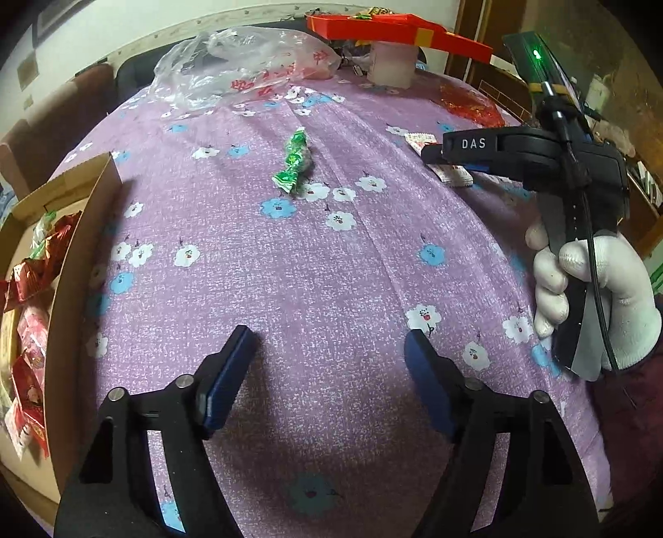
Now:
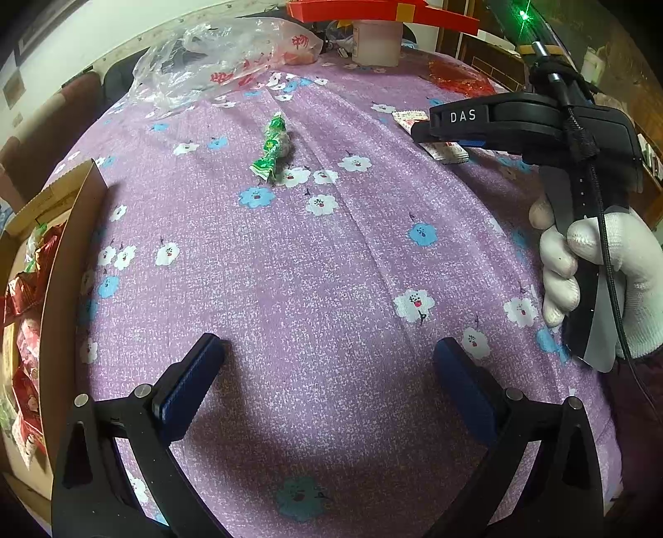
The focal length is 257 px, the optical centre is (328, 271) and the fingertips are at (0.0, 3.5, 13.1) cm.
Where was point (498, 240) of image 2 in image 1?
[500, 264]
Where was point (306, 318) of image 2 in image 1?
[326, 325]
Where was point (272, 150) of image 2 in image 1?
[294, 164]
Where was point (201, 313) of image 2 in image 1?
[222, 316]
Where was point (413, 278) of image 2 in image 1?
[423, 295]
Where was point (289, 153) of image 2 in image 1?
[309, 168]
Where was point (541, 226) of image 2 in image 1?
[536, 247]
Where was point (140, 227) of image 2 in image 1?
[157, 226]
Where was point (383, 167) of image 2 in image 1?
[398, 189]
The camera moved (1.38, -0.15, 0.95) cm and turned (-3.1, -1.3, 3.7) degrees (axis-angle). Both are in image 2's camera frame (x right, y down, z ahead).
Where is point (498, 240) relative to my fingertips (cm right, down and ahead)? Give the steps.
Same point in image 1: (500, 264)
Lens distortion: too large to triangulate
Depth ≈ 13.8 cm
Right of the camera ≈ 11.0 cm
Down from the camera ≈ -2.0 cm
From the fingertips = (right, down, depth) − fingertips = (11.0, -2.0, 13.8) − (0.0, 3.5, 13.1) = (11.0, -5.5, 0.7) cm
Between the fingers? no
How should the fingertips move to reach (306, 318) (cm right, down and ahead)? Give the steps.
Same point in image 1: (326, 325)
Lens distortion: small
Corrected for the turn = (326, 325) rotated by (3.1, 1.3, -3.7) degrees = (335, 310)
Disparity in x = 335 − 306 = 29 px
Pixels from centre = 335 − 328 = 7 px
Depth = (focal length × move right − pixels from centre × move ahead) / disparity = (257 × 1.38 − 7 × 0.95) / 29 = (354.66 − 6.65) / 29 = 348.01 / 29 = 12.0 cm
Right of the camera = (x − centre x) × depth / focal length = (306 − 328) × 12.0 / 257 = -1.0 cm
Down from the camera = (y − centre y) × depth / focal length = (318 − 271) × 12.0 / 257 = 2.2 cm
From the fingertips = (right, down, depth) − fingertips = (-1.0, 2.2, 12.0) − (0.0, 3.5, 13.1) = (-1.0, -1.3, -1.1) cm
Between the fingers? maybe
